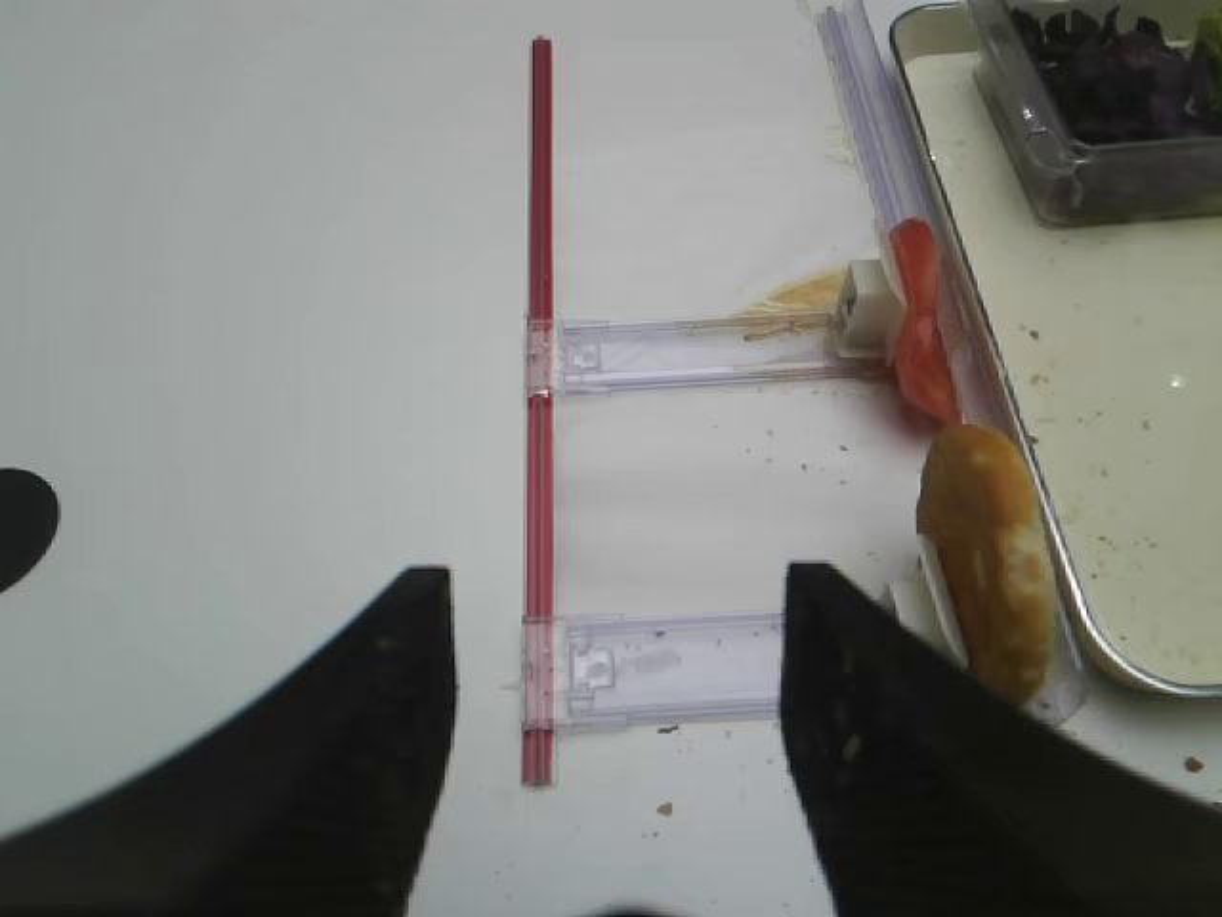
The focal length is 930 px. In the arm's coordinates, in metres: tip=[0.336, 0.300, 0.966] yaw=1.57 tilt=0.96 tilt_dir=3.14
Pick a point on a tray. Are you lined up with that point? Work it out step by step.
Tray: at (1096, 323)
Spot straight below the gripper: (614, 873)
Offset right in the image ≈ 0.210 m
Offset up in the image ≈ 0.210 m
Image right, in the arm's axes = (cos(yaw), sin(yaw)) = (cos(1.57), sin(1.57)) = (0.001, 1.000)
Image up, in the arm's axes = (-sin(yaw), cos(yaw)) = (-1.000, 0.001)
Move = offset right · image right + offset up · image up = 0.210 · (0.001, 1.000) + 0.210 · (-1.000, 0.001) = (-0.210, 0.210) m
Goal = tip + move = (0.336, 0.300) + (-0.210, 0.210) = (0.126, 0.510) m
Distance to move = √((-0.210)² + 0.210²) = 0.297 m
Lined up (within 0.02 m)? 0.297 ≥ 0.02, so no
